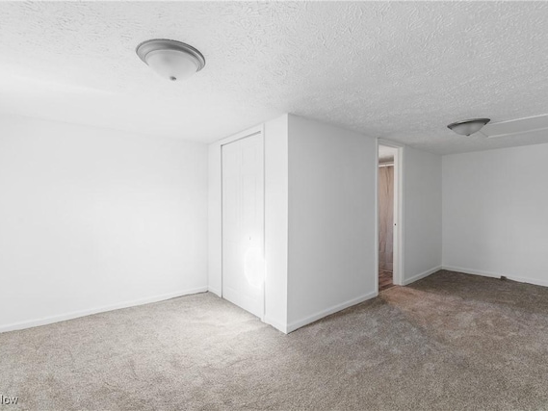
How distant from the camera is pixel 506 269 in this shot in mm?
5144

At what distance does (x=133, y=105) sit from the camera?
281cm

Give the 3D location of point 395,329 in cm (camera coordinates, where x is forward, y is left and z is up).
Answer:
(315, -128, -131)

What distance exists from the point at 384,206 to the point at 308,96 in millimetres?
4313

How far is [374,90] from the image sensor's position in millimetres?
2482

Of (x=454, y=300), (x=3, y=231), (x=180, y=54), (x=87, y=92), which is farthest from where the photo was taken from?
(x=454, y=300)

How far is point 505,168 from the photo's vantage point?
5.10 m

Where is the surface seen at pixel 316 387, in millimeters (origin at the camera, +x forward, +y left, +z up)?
(2181, -311, -1336)

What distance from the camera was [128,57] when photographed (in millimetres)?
1880

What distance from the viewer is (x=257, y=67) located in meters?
2.04

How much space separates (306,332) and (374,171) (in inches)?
93.2

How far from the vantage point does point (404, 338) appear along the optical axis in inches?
116

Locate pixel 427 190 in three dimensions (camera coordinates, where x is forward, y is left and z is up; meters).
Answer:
(5.42, -2.79, 0.28)

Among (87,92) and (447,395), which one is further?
(87,92)

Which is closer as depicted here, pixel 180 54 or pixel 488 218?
pixel 180 54

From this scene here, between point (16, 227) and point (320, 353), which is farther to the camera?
point (16, 227)

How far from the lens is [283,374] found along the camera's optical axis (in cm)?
233

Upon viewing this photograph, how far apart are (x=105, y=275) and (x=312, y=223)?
2645 millimetres

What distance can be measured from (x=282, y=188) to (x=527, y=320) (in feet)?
10.4

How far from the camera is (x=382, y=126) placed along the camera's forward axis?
364 centimetres

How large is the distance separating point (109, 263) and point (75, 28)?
2.91 m

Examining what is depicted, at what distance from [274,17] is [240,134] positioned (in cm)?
237

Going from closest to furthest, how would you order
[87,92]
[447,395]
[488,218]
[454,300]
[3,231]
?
[447,395]
[87,92]
[3,231]
[454,300]
[488,218]
